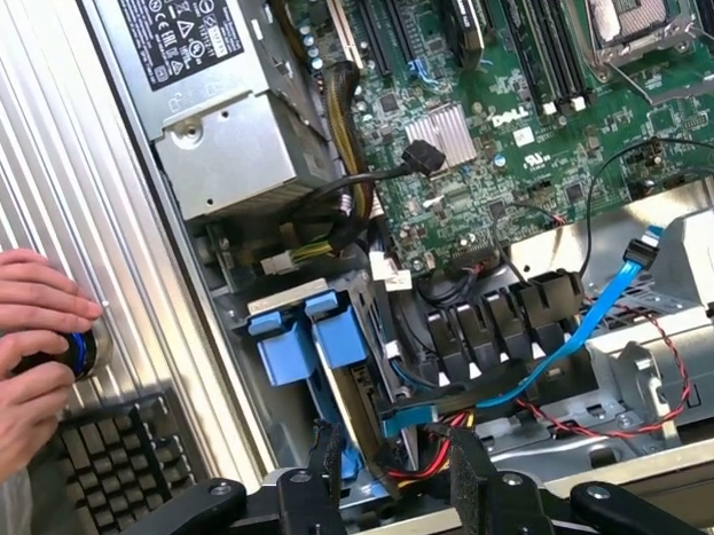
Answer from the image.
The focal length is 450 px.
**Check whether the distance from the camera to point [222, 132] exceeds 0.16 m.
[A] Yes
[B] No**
[A]

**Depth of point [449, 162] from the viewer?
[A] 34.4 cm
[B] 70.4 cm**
[A]

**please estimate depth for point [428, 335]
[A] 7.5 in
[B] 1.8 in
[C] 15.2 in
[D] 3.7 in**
[C]

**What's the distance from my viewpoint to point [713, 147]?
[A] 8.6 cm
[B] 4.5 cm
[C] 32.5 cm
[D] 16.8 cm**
[C]

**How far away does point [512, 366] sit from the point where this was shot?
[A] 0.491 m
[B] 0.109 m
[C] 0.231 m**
[C]

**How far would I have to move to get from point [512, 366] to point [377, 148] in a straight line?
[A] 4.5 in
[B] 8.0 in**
[B]

